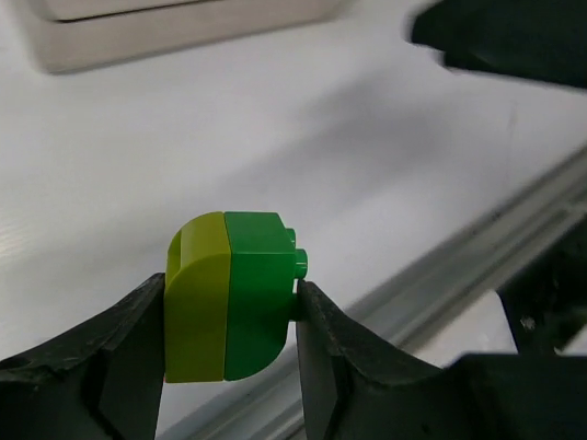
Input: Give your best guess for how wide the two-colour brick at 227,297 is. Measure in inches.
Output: 1.6 inches
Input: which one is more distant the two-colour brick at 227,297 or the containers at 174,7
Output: the containers
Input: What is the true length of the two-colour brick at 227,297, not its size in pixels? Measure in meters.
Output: 0.056 meters
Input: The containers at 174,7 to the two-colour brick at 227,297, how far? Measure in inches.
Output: 9.1 inches
